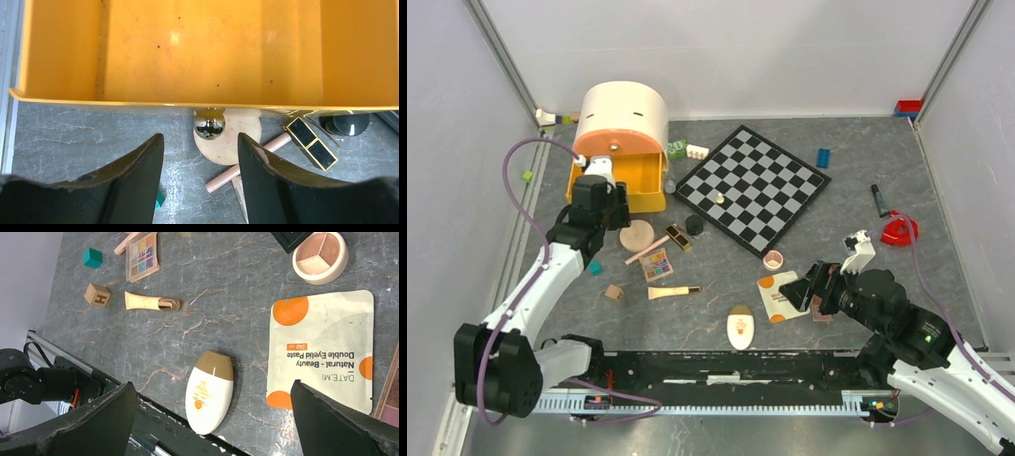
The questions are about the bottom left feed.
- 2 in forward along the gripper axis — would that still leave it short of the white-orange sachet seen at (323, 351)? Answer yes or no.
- yes
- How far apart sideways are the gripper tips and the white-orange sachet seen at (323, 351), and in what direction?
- Roughly 4.1 in right.
